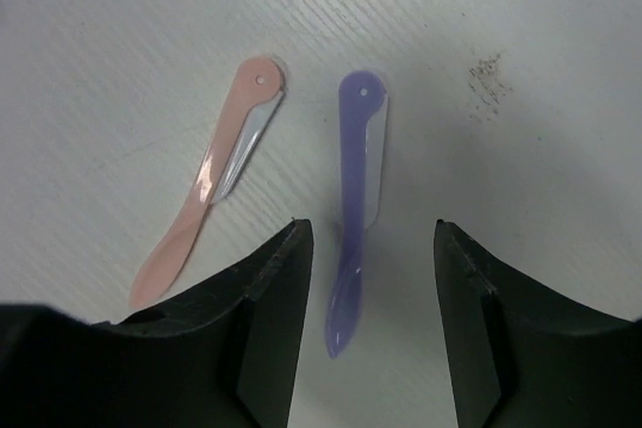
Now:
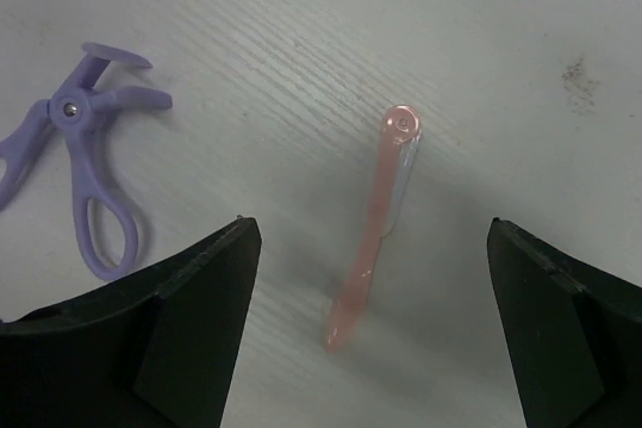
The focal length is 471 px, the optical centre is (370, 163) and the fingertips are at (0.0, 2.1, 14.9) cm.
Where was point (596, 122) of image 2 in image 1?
[498, 129]
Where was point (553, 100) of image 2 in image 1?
[464, 99]
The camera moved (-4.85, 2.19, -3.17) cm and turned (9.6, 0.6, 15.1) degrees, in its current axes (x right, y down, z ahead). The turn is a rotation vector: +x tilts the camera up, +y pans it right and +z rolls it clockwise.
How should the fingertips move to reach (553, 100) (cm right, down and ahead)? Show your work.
Match in image 1: (464, 99)
Lens distortion: small
Without the rotation = (464, 99) rotated by (-9.6, -0.6, -15.1) degrees = (448, 156)
Parallax in x = 448 - 553 = -105 px
Pixels from centre = 448 - 370 = 78 px
Depth = (focal length * move right - pixels from centre * move ahead) / parallax = (471 * (-4.85) - 78 * (-3.17)) / (-105) = (-2284.35 - (-247.26)) / (-105) = -2037.09 / (-105) = 19.4 cm
Right of the camera = (x - centre x) * depth / focal length = (553 - 370) * 19.4 / 471 = 7.5 cm
Down from the camera = (y - centre y) * depth / focal length = (100 - 163) * 19.4 / 471 = -2.6 cm
From the fingertips = (right, down, depth) - fingertips = (7.5, -2.6, 19.4) - (0.0, 2.1, 14.9) = (7.5, -4.7, 4.5) cm
If I closed now, would that point be between the fingertips? no
